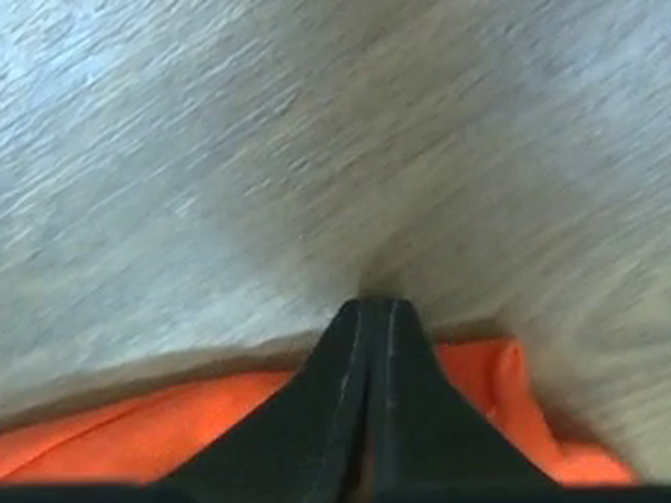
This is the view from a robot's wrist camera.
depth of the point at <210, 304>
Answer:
roughly 0.154 m
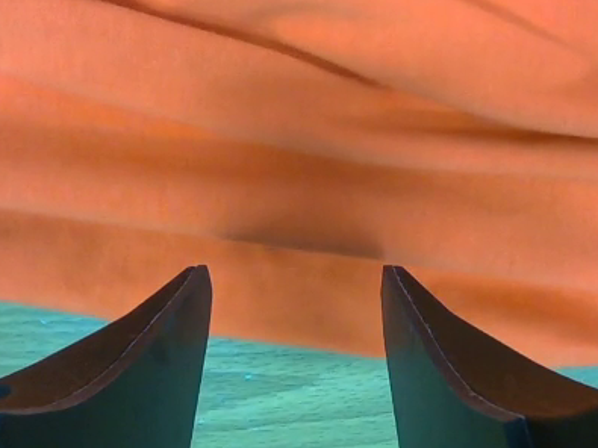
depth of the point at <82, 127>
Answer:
roughly 0.167 m
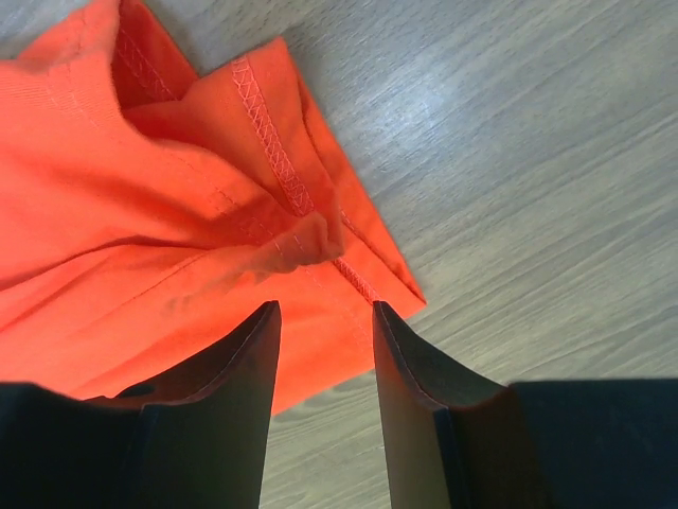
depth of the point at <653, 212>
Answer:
roughly 0.194 m
